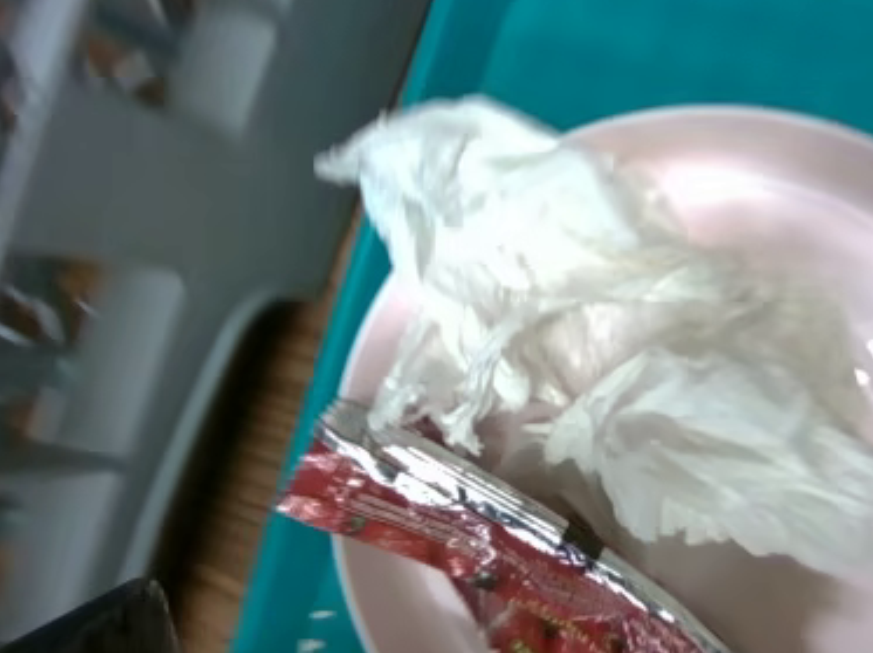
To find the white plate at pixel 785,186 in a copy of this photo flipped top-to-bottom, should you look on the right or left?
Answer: Right.
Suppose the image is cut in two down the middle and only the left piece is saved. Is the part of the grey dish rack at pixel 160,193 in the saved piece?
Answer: Yes.
